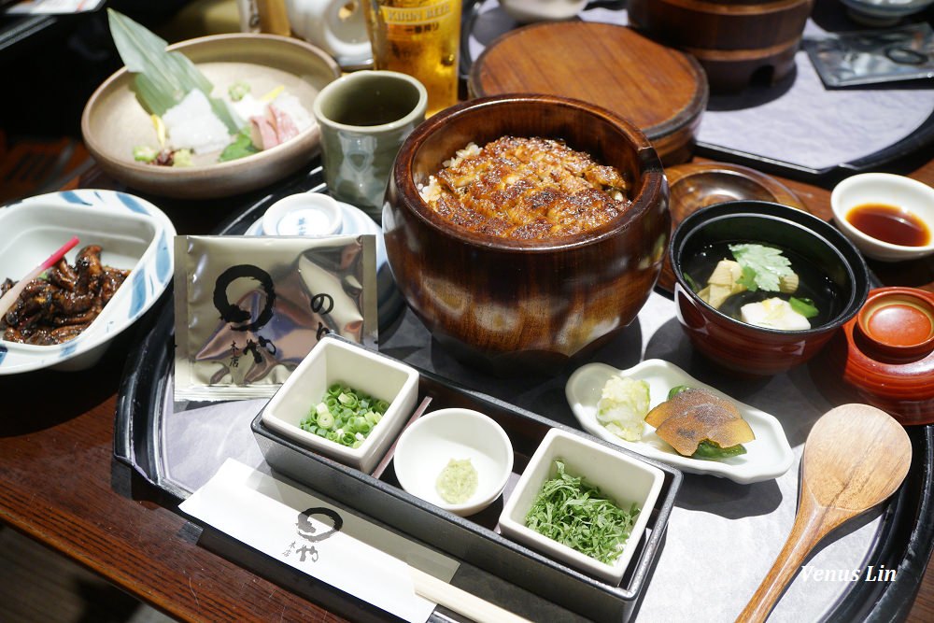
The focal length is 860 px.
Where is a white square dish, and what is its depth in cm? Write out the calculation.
Location: (595, 474)
Opposite edges: (507, 500), (660, 488)
Span in the image = √((660 - 507)² + (500 - 488)²) = 153 px
Physical span ≈ 7.1 cm
Depth = focal length · physical span / span in the image = 860 · 7.1 / 153 = 39.9 cm
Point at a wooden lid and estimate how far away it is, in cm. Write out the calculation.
Location: (600, 76)
Opposite edges: (488, 48), (706, 102)
Span in the image = √((706 - 488)² + (102 - 48)²) = 225 px
Physical span ≈ 16.3 cm
Depth = focal length · physical span / span in the image = 860 · 16.3 / 225 = 62.3 cm
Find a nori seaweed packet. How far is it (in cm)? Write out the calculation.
Location: (264, 307)
Opposite edges: (176, 345), (375, 261)
Span in the image = √((375 - 176)² + (345 - 261)²) = 216 px
Physical span ≈ 11.8 cm
Depth = focal length · physical span / span in the image = 860 · 11.8 / 216 = 47.0 cm
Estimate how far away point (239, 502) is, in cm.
42.2
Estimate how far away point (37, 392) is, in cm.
48.6
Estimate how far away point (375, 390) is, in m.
0.448
